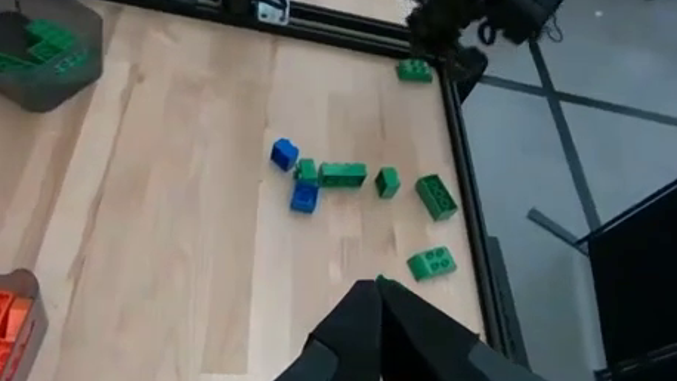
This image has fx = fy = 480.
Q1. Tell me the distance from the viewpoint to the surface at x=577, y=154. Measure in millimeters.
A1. 2267 mm.

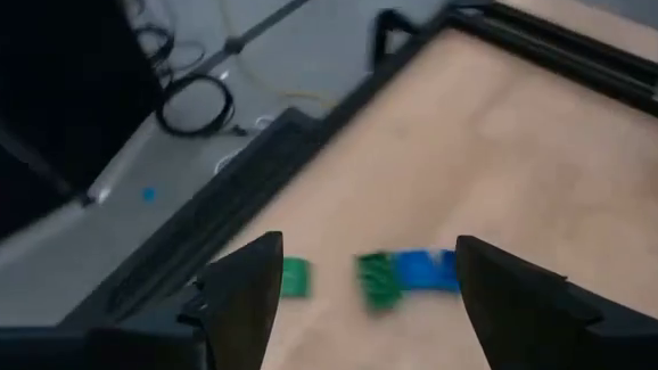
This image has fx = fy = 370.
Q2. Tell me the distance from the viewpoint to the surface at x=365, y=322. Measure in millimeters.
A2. 316 mm.

